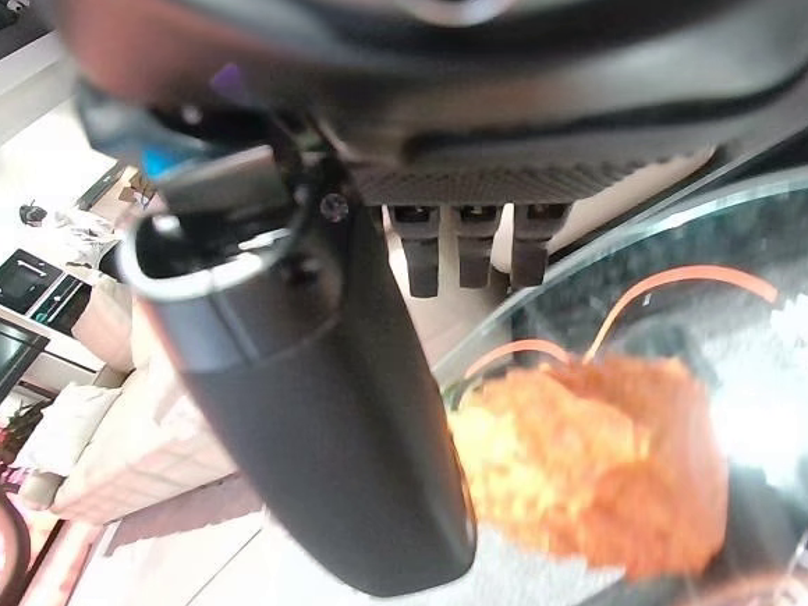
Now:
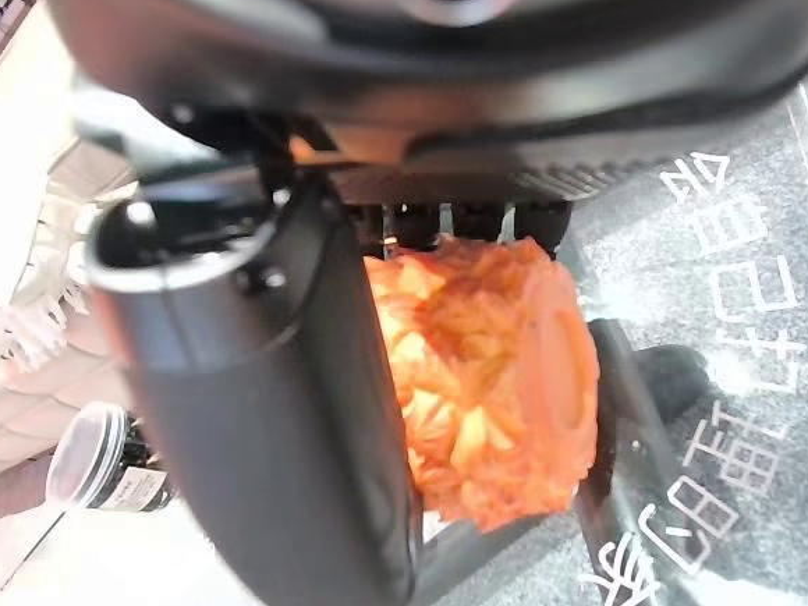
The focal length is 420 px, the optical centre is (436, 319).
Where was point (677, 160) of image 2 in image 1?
[786, 300]
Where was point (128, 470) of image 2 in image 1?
hidden
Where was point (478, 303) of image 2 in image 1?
[604, 428]
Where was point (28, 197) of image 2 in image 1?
hidden
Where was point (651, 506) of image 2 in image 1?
[756, 602]
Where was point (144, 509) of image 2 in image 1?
hidden
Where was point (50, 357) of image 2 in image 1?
hidden
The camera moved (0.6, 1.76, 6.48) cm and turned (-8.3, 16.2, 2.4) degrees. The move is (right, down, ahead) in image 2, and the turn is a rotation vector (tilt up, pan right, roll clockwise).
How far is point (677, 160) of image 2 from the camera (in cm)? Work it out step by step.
Same point in image 1: (786, 300)
Lens distortion: small
Corrected for the turn = (786, 300) rotated by (8.3, -16.2, -2.4) degrees = (621, 236)
Shift in y = 236 - 160 = 76 px
Pixels from centre = 236 - 319 = -83 px
Depth = (focal length * move down - pixels from centre * move ahead) / shift = (420 * 1.76 - (-83) * 6.48) / 76 = (739.2 - (-537.84)) / 76 = 1277.04 / 76 = 16.8 cm
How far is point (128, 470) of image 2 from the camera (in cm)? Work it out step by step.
Same point in image 1: hidden, so can't triangulate
Depth by eye: about 24.8 cm
